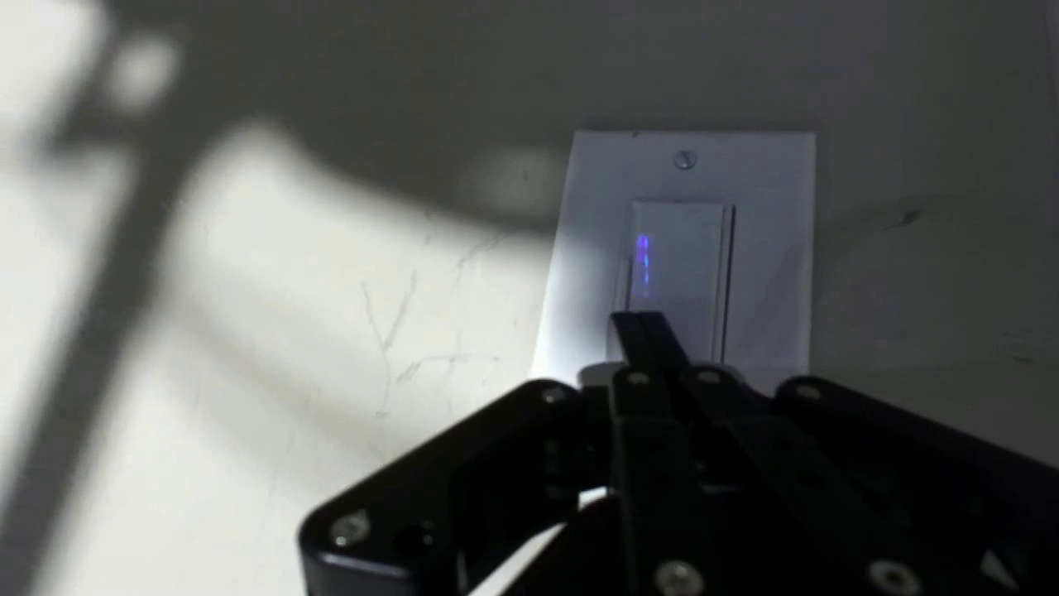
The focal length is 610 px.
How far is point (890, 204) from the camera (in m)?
0.184
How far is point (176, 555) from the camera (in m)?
0.204
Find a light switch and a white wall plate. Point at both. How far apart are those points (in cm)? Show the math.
Light switch: at (681, 257), depth ≈ 19.3 cm
White wall plate: at (769, 248), depth ≈ 18.7 cm
Difference across the image ≈ 2.6 cm
Depth difference = 19.3 - 18.7 = 0.6 cm
Distance = sqrt(difference across the image^2 + depth difference^2) = sqrt(2.6^2 + 0.6^2) = 2.7 cm
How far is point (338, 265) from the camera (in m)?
0.225
